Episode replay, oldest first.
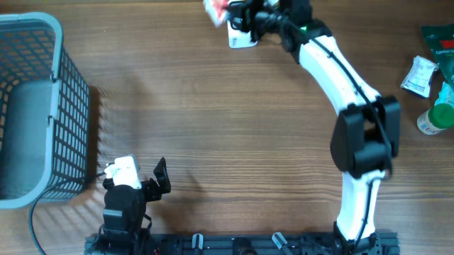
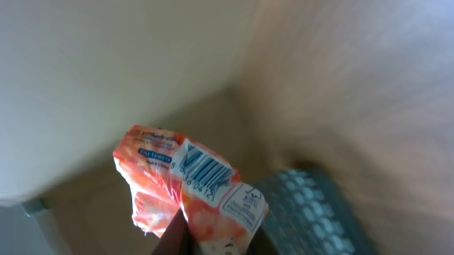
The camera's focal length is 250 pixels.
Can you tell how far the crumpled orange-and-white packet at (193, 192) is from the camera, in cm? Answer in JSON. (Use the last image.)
{"estimate_cm": 8.2}
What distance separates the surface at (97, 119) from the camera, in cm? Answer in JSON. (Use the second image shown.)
{"estimate_cm": 52.5}
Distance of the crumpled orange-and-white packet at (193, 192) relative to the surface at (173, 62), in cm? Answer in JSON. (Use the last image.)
{"estimate_cm": 42.0}
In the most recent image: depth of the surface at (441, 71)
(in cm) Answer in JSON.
{"estimate_cm": 23.0}
